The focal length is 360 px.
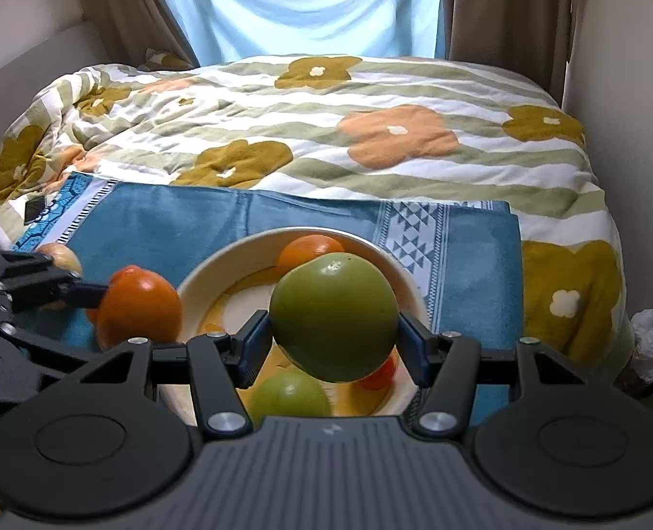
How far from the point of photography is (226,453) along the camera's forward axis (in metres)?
0.052

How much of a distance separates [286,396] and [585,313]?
1.581 feet

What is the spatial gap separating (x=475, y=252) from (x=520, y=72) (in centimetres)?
123.9

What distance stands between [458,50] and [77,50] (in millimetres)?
1737

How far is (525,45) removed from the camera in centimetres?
101.5

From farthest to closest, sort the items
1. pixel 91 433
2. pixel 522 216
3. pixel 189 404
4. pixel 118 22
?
pixel 118 22 > pixel 522 216 > pixel 189 404 > pixel 91 433

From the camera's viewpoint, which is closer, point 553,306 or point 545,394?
point 545,394

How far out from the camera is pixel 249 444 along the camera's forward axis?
5.5 centimetres

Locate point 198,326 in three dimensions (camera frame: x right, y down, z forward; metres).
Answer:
(-0.108, 0.053, 0.289)

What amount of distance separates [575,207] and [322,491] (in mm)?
709

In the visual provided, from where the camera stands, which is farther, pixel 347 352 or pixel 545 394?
pixel 347 352

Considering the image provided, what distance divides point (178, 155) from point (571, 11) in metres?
1.383

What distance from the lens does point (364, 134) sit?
80.1 cm

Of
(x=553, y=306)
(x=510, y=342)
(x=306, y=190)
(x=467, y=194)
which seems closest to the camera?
(x=510, y=342)

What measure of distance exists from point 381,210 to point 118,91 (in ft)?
4.428

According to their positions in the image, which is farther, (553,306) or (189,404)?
(553,306)

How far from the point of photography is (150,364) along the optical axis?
81mm

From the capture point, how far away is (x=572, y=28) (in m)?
0.829

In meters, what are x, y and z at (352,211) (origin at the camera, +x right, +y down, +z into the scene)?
(0.028, -0.056, 0.375)

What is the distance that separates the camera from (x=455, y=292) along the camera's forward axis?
0.947ft

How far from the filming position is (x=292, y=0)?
1248 millimetres

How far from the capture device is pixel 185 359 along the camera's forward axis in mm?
90

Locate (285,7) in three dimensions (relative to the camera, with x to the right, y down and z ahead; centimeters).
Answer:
(-18.7, -112.4, 127.8)
